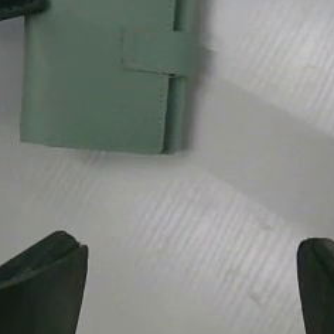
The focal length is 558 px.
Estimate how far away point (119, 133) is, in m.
0.279
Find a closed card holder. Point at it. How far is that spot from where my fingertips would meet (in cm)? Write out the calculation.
Where the fingertips would meet: pixel (189, 245), depth ≈ 14.9 cm
Closed card holder: pixel (105, 39), depth ≈ 27.4 cm
Ahead = object depth − fingertip depth = 27.4 − 14.9 = 12.5 cm
Right of the fingertips ≈ -4.4 cm
Down from the fingertips ≈ -8.6 cm
Straight-line distance = √(ahead² + right² + down²) = √(12.5² + (-4.4)² + (-8.6)²) = 15.8 cm
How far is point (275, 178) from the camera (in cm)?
28.7
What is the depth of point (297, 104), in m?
0.283
